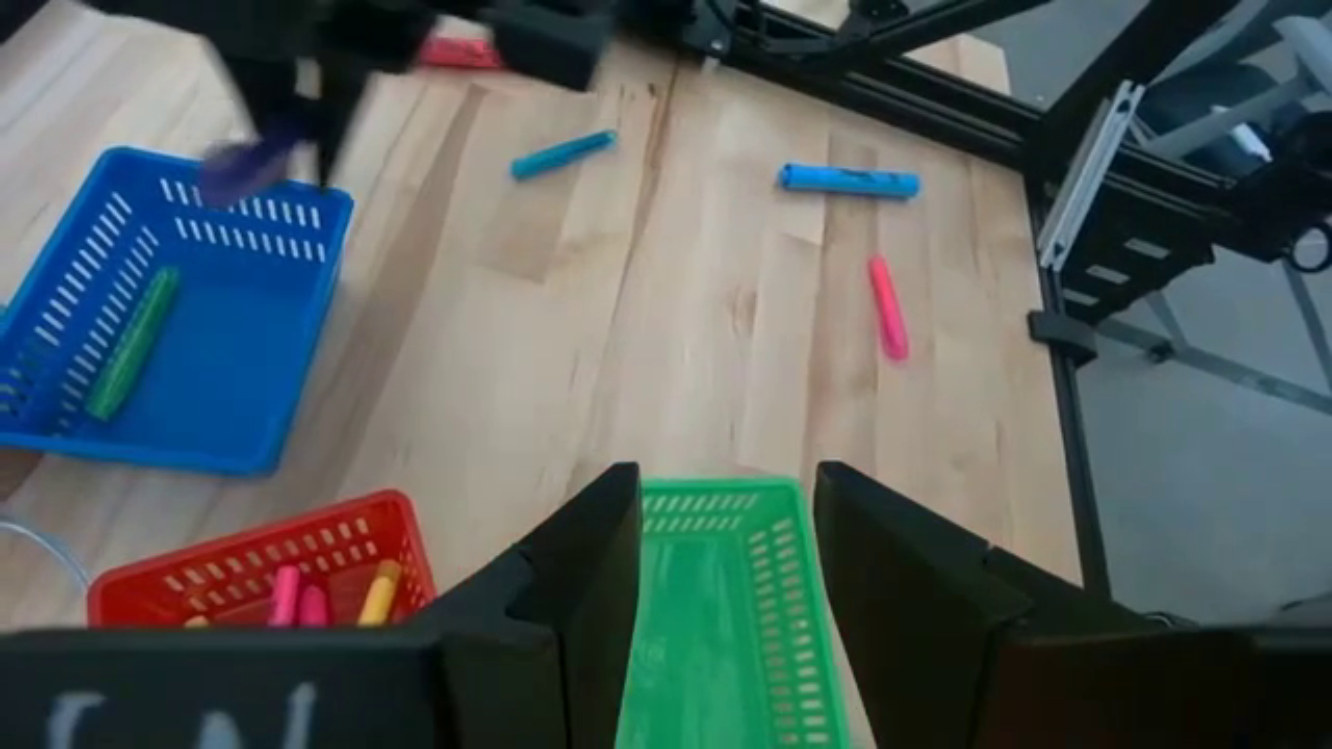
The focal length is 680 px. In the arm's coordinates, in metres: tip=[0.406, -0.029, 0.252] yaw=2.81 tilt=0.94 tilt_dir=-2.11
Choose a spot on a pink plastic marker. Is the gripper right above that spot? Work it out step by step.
Pink plastic marker: at (885, 298)
Where the gripper would land: (547, 697)
Error right in the picture: about 0.213 m
Error up in the picture: about 0.268 m
Picture right, in the arm's axes = (cos(yaw), sin(yaw)) = (cos(2.81), sin(2.81)) = (-0.946, 0.326)
Picture up, in the arm's axes = (-sin(yaw), cos(yaw)) = (-0.326, -0.946)
Move = error right * picture right + error up * picture up = 0.213 * (-0.946, 0.326) + 0.268 * (-0.326, -0.946) = (-0.289, -0.184) m
Goal = tip + move = (0.406, -0.029) + (-0.289, -0.184) = (0.117, -0.213) m
Distance to move = sqrt((-0.289)^2 + (-0.184)^2) = 0.343 m
Lined up (within 0.02 m)? 0.343 >= 0.02, so no
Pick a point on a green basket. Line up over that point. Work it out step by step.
Green basket: at (733, 685)
Where the gripper would land: (547, 697)
Error right in the picture: about 0.092 m
Error up in the picture: about 0.008 m
Picture right, in the arm's axes = (cos(yaw), sin(yaw)) = (cos(2.81), sin(2.81)) = (-0.946, 0.326)
Picture up, in the arm's axes = (-sin(yaw), cos(yaw)) = (-0.326, -0.946)
Move = error right * picture right + error up * picture up = 0.092 * (-0.946, 0.326) + 0.008 * (-0.326, -0.946) = (-0.090, 0.022) m
Goal = tip + move = (0.406, -0.029) + (-0.090, 0.022) = (0.316, -0.007) m
Distance to move = sqrt((-0.090)^2 + 0.022^2) = 0.093 m
Lined up already (within 0.02 m)? 0.093 >= 0.02, so no
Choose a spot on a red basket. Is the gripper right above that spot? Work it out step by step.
Red basket: at (211, 579)
Where the gripper would land: (547, 697)
Error right in the picture: about -0.146 m
Error up in the picture: about 0.034 m
Picture right, in the arm's axes = (cos(yaw), sin(yaw)) = (cos(2.81), sin(2.81)) = (-0.946, 0.326)
Picture up, in the arm's axes = (-sin(yaw), cos(yaw)) = (-0.326, -0.946)
Move = error right * picture right + error up * picture up = -0.146 * (-0.946, 0.326) + 0.034 * (-0.326, -0.946) = (0.127, -0.080) m
Goal = tip + move = (0.406, -0.029) + (0.127, -0.080) = (0.533, -0.109) m
Distance to move = sqrt(0.127^2 + (-0.080)^2) = 0.150 m
Lined up (within 0.02 m)? 0.150 >= 0.02, so no
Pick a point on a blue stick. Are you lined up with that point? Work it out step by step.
Blue stick: at (548, 159)
Where the gripper would land: (547, 697)
Error right in the picture: about -0.036 m
Error up in the picture: about 0.330 m
Picture right, in the arm's axes = (cos(yaw), sin(yaw)) = (cos(2.81), sin(2.81)) = (-0.946, 0.326)
Picture up, in the arm's axes = (-sin(yaw), cos(yaw)) = (-0.326, -0.946)
Move = error right * picture right + error up * picture up = -0.036 * (-0.946, 0.326) + 0.330 * (-0.326, -0.946) = (-0.074, -0.324) m
Goal = tip + move = (0.406, -0.029) + (-0.074, -0.324) = (0.332, -0.353) m
Distance to move = sqrt((-0.074)^2 + (-0.324)^2) = 0.332 m
Lined up (within 0.02 m)? 0.332 >= 0.02, so no
